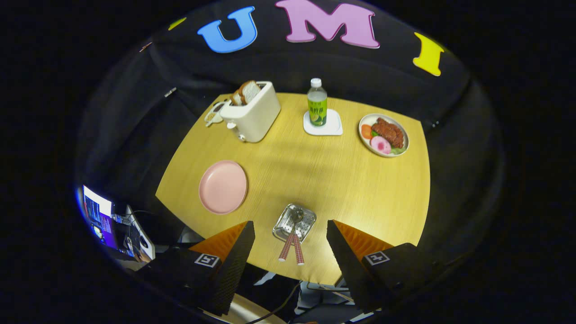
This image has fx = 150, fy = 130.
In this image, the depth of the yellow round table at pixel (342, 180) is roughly 41.7 centimeters.
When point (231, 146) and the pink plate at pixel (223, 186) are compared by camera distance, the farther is point (231, 146).
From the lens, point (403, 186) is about 36.6 centimeters away.
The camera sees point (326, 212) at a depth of 38.6 centimeters.
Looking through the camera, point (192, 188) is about 50.6 centimeters away.
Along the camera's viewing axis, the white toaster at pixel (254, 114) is 43.0 centimeters out.
